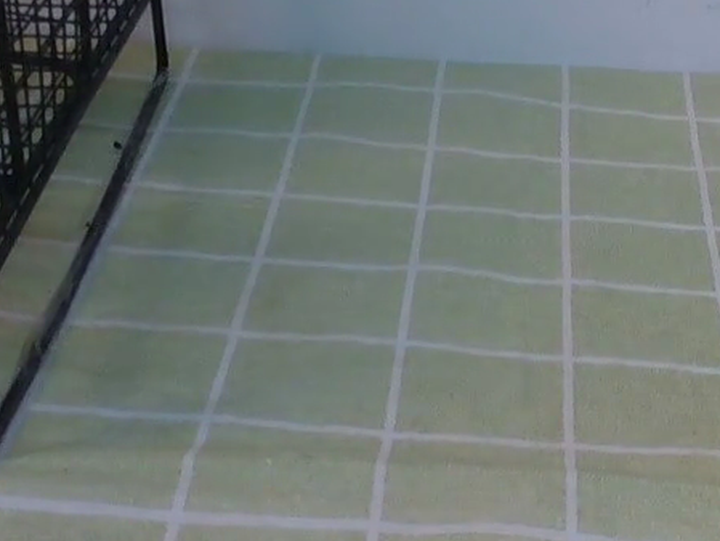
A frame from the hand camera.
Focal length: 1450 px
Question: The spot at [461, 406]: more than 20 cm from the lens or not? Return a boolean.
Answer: True

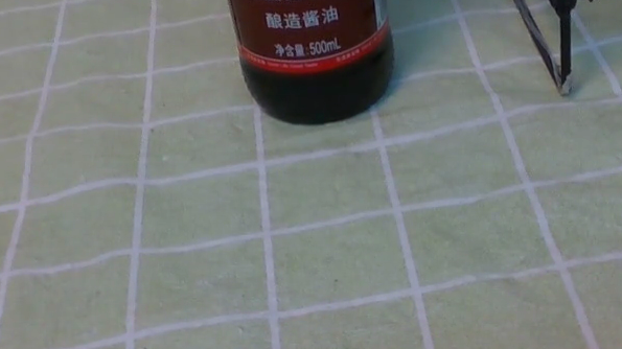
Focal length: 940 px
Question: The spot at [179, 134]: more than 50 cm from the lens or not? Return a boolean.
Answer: False

